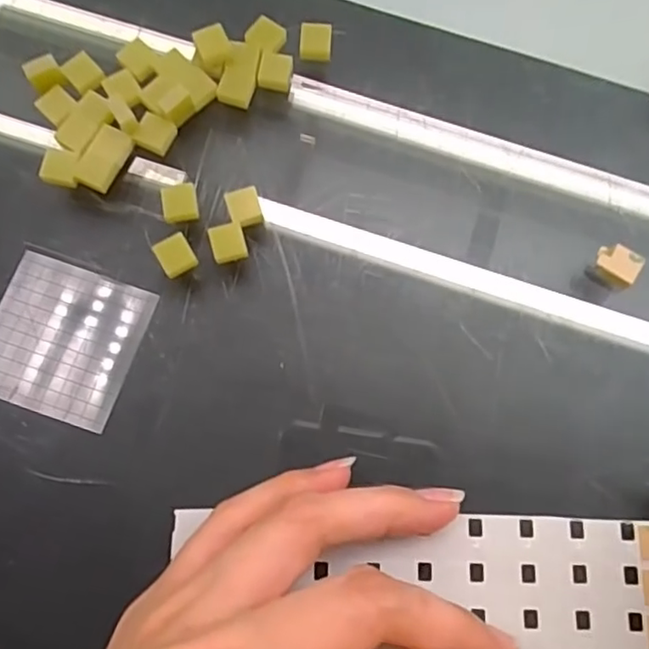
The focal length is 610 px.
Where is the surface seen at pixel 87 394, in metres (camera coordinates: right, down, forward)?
(-0.961, 0.284, 2.453)

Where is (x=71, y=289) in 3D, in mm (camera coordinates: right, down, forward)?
(-972, -136, 2330)

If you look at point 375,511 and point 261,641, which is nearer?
point 261,641

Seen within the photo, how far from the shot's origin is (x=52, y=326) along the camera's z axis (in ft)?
7.81

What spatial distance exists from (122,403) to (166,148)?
7.793 ft

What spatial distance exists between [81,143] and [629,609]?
0.701ft

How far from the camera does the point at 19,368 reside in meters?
2.38

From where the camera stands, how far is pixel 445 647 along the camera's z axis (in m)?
0.14

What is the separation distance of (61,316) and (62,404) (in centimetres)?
35.2

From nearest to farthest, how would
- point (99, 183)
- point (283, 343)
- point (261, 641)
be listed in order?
point (261, 641), point (99, 183), point (283, 343)

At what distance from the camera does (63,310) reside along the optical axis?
239.1 cm

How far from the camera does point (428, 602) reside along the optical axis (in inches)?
5.60

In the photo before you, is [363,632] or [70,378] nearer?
[363,632]

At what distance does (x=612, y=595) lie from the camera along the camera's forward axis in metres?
0.17

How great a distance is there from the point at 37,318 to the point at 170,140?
2.38 m

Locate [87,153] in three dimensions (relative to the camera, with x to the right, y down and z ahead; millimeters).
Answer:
(-75, -54, 192)

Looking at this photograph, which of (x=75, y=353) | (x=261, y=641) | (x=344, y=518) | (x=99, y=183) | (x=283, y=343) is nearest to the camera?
(x=261, y=641)

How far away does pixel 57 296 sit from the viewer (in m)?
2.34

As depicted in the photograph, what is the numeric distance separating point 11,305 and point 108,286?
348 mm

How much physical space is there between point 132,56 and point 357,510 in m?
0.16

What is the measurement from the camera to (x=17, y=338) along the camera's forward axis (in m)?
2.31

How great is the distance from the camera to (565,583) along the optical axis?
169 mm

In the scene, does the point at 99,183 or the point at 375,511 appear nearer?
the point at 375,511
